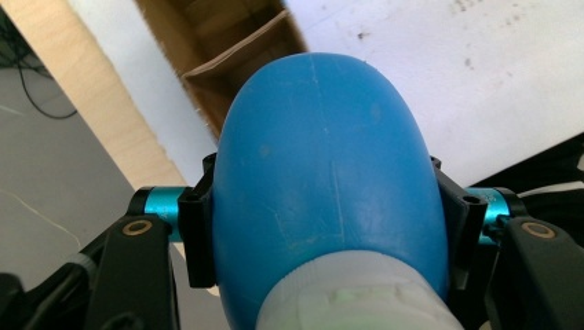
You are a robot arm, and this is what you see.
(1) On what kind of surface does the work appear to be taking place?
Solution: The work appears to be taking place over a white tabletop.
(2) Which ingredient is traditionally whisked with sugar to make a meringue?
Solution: Egg whites
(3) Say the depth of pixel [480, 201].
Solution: It's about 3 inches away.
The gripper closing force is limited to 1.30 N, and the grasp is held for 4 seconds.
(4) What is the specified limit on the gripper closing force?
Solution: The gripper closing force is limited to 1.30 N.
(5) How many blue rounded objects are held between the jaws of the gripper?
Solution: One
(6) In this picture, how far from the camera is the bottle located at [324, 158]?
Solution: Around 3 inches.
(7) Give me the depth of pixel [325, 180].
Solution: Close to 3 inches.
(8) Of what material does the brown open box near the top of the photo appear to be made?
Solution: Cardboard
